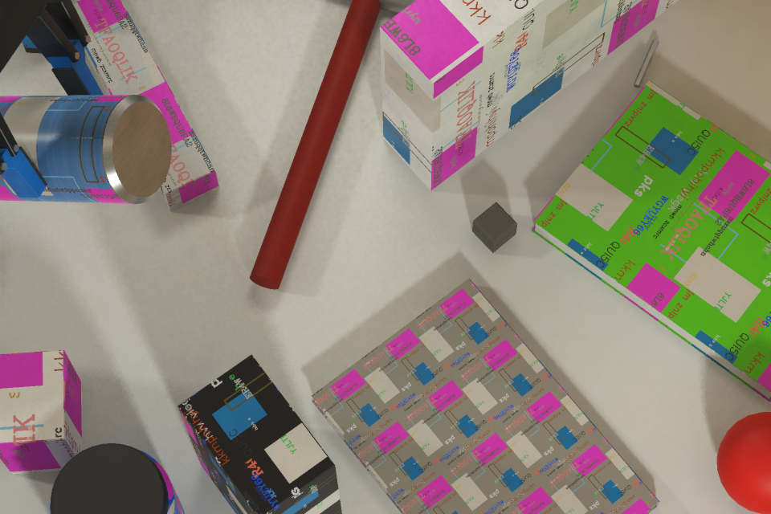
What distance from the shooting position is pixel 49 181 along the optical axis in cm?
116.5

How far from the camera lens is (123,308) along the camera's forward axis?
59.73 inches

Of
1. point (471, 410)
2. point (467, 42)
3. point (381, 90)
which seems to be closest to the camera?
point (467, 42)

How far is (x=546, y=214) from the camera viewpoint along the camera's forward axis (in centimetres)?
151.9

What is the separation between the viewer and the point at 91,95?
1.170m

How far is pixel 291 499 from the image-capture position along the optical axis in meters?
1.305

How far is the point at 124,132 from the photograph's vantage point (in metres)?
1.145

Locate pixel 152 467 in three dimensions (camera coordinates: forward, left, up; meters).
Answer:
(1.361, 0.165, -0.149)

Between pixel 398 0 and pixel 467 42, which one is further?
pixel 398 0

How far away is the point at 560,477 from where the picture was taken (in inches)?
57.02

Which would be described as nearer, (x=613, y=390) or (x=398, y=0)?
(x=613, y=390)

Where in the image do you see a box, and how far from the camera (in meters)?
(39, 411), 1.399 meters

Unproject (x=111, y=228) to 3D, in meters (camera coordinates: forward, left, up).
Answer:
(1.542, 0.220, 0.023)

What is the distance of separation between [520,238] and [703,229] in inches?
5.71

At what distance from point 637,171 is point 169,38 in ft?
1.324

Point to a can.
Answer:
[91,146]

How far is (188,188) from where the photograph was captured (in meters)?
1.522

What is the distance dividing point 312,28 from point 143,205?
0.683 ft

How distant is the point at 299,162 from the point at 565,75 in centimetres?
22.7
